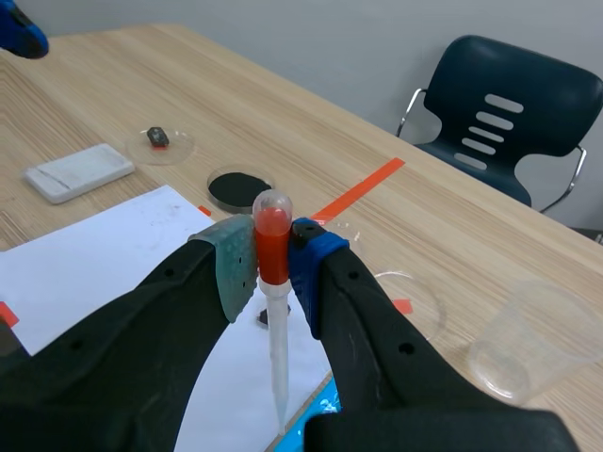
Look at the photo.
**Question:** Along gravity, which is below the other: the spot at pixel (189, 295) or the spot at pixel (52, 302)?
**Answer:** The spot at pixel (52, 302)

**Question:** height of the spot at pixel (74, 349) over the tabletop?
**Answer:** 25.1 centimeters

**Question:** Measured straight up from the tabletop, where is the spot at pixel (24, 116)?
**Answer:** 0.0 centimeters

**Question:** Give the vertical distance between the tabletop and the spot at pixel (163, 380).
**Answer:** 23.4 centimeters

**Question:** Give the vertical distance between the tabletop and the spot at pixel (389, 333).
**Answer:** 25.7 centimeters

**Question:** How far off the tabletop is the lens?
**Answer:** 31.4 centimeters

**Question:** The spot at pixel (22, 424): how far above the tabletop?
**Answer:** 26.0 centimeters

